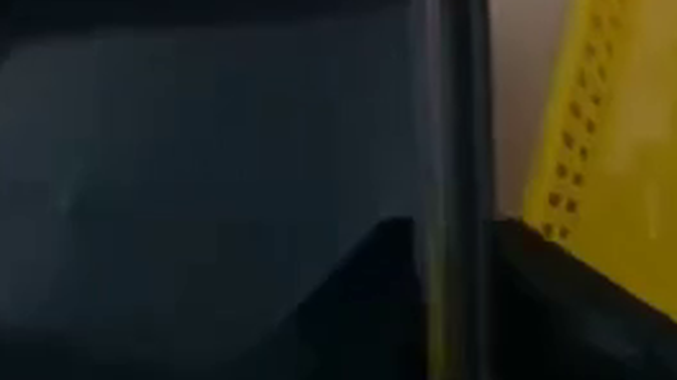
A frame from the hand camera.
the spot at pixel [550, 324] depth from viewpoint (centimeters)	7.8
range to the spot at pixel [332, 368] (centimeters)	6.7
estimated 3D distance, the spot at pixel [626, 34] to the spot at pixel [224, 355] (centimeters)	14.4
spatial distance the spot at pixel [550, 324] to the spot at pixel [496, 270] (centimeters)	1.8
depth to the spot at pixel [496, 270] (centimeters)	9.6
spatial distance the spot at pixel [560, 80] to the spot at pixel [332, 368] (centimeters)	14.8
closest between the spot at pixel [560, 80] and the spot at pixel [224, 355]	spot at pixel [560, 80]
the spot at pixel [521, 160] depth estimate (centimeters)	24.6
